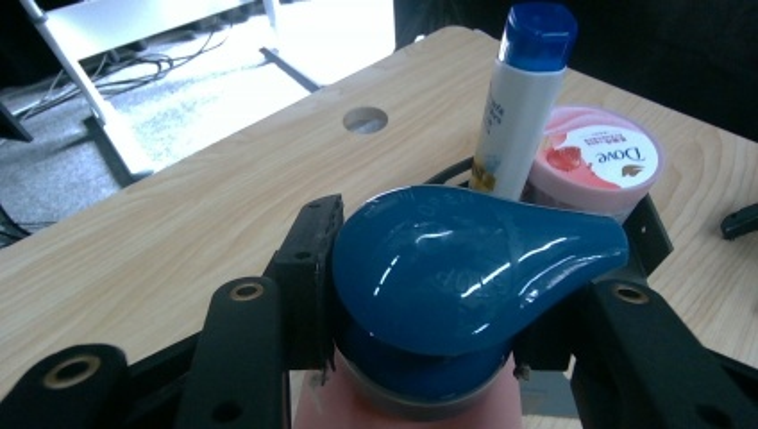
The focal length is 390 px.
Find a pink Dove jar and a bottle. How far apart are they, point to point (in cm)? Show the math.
Pink Dove jar: at (597, 159), depth ≈ 27.0 cm
Bottle: at (540, 25), depth ≈ 19.6 cm
Gap across the image ≈ 9.1 cm
Depth gap = 27.0 - 19.6 = 7.4 cm
Total distance = sqrt(gap across the image^2 + depth gap^2) = sqrt(9.1^2 + 7.4^2) = 11.7 cm
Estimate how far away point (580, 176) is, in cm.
26.1
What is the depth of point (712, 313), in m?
0.270
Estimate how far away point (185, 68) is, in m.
1.693
